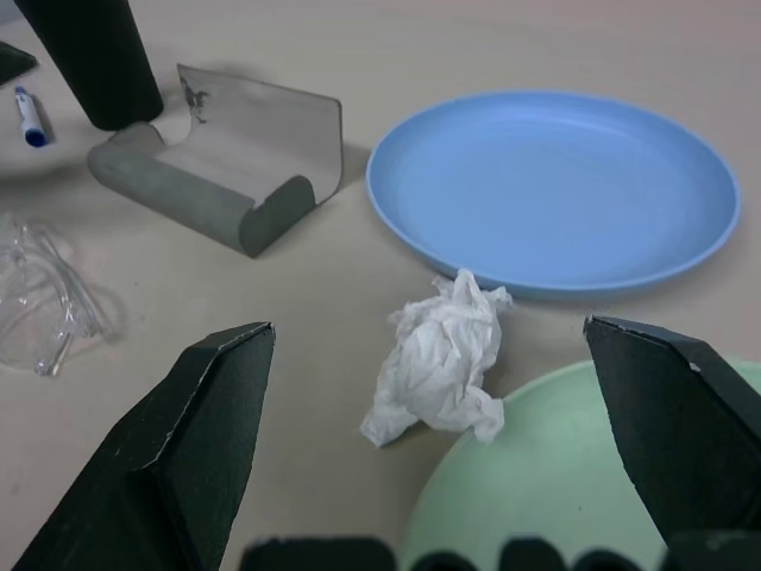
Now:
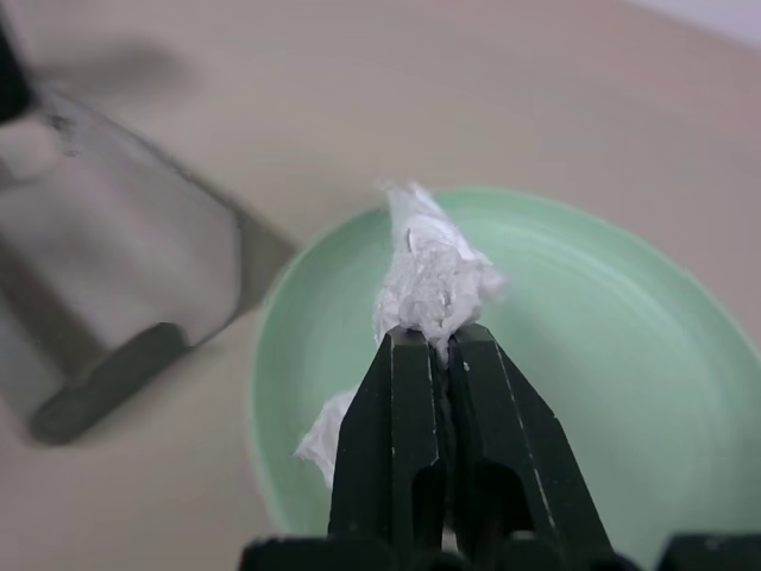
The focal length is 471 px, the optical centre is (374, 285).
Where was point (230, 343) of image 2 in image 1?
[341, 200]
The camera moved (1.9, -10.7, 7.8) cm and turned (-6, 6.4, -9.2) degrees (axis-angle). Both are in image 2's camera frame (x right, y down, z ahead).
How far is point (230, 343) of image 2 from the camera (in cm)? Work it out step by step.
In image 1: (341, 200)
Lens distortion: small
Corrected for the turn = (341, 200) rotated by (6, -6.4, 9.2) degrees = (305, 138)
Shift in y = 138 - 343 = -205 px
Pixels from centre = 138 - 285 = -147 px
Depth = (focal length * move down - pixels from centre * move ahead) / shift = (471 * (-10.7) - (-147) * 7.8) / (-205) = (-5039.7 - (-1146.6)) / (-205) = -3893.1 / (-205) = 19.0 cm
